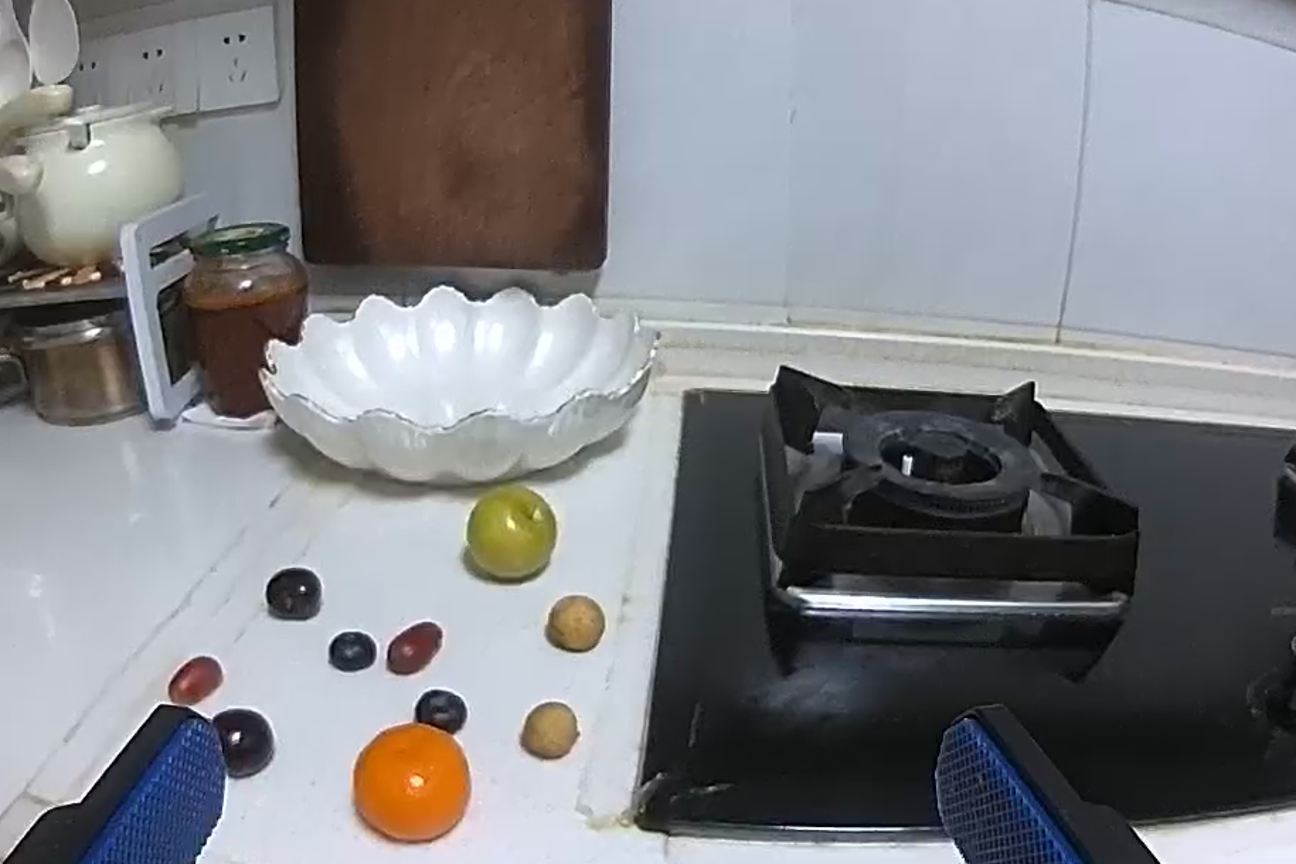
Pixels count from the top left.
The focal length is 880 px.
To fit around the green apple at (x=510, y=533), the fingers should spread 5 cm.
The wooden cutting board at (x=456, y=41) and the black gas hob at (x=1063, y=594) sit about 59 cm from each other.
Measured in 3D, the distance from the white scalloped bowl at (x=456, y=383) to the green apple at (x=510, y=533) is 28 cm.
Seen from the camera, the wooden cutting board at (x=456, y=41) lies at a depth of 64 cm.
